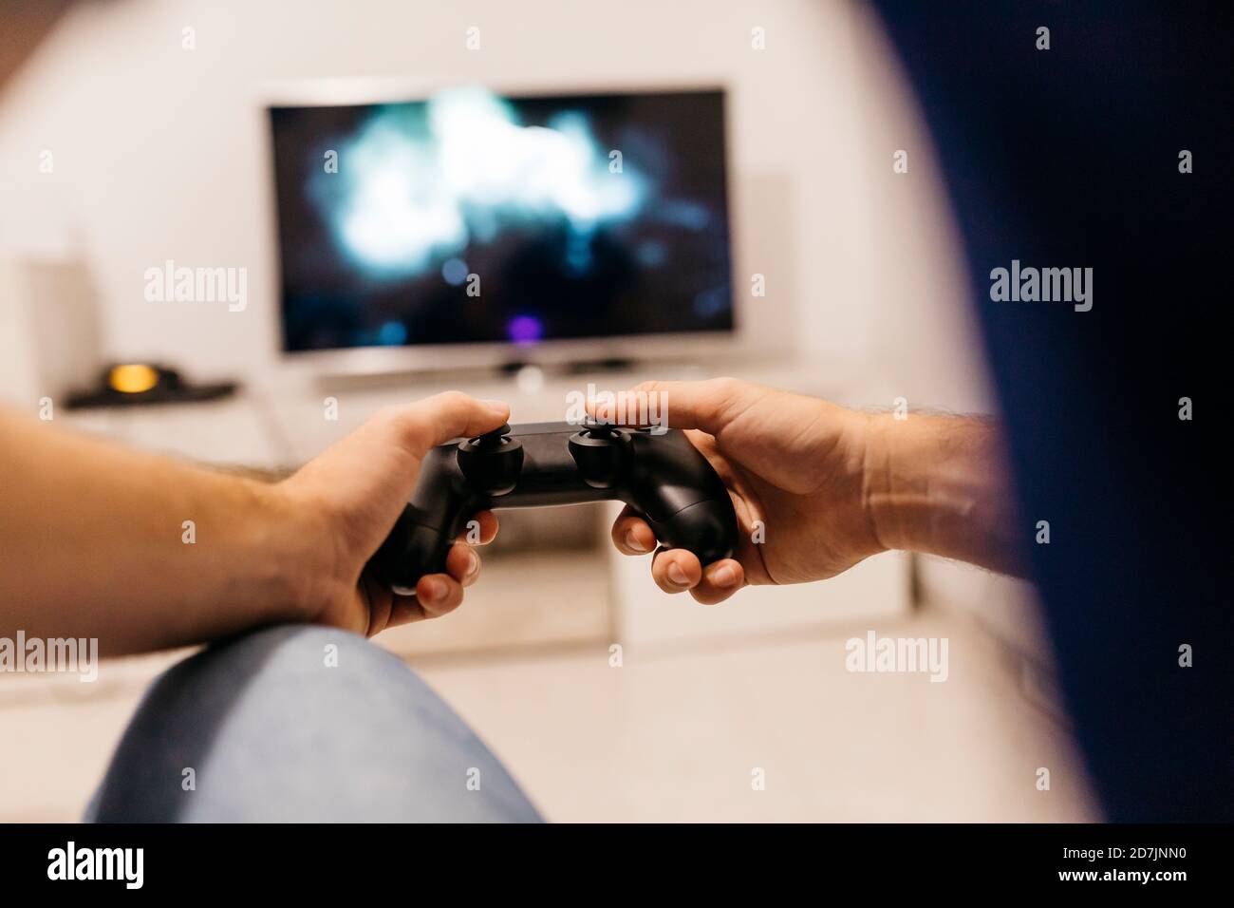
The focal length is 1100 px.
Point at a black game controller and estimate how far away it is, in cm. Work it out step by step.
Pixel: (559, 481)
Endpoints: (403, 508), (717, 476)
Apparent span = sqrt((717 - 403)**2 + (508 - 476)**2) = 316 px
Physical span ~ 15.5 cm
Distance = focal length * physical span / apparent span = 1100 * 15.5 / 316 = 54.0 cm
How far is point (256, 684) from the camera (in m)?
0.397
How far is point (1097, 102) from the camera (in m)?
0.487
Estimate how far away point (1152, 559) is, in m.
0.446
